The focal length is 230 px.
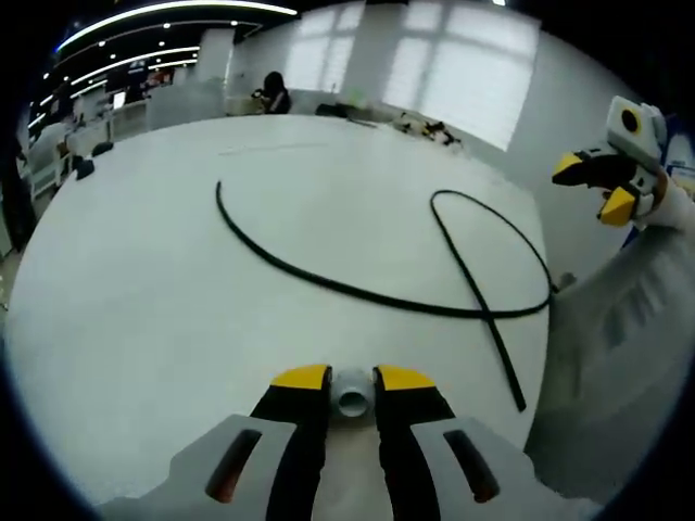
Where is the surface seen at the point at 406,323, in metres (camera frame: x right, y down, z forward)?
(0.043, 0.047, 0.167)

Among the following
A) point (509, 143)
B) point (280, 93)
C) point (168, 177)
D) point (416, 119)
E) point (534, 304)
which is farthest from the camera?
point (280, 93)

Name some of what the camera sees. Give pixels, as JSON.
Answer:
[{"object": "small pale grey cable gland", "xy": [353, 401]}]

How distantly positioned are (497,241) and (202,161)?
54.8 centimetres

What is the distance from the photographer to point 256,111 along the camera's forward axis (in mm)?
2140

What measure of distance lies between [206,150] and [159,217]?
0.943 ft

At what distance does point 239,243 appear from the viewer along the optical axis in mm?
193

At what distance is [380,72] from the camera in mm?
2107

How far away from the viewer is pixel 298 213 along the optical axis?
0.828ft

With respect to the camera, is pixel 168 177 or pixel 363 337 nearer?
pixel 363 337

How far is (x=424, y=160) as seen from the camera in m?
0.70

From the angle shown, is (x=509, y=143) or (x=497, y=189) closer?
(x=497, y=189)

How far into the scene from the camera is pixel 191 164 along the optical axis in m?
0.32

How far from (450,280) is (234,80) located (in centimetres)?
644.8

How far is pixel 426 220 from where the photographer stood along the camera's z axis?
31.5 cm

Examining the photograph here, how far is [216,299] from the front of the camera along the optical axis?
0.472 feet

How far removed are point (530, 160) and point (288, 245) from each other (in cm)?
246.3

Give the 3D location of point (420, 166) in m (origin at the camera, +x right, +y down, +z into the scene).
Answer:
(0.200, -0.273, 0.595)
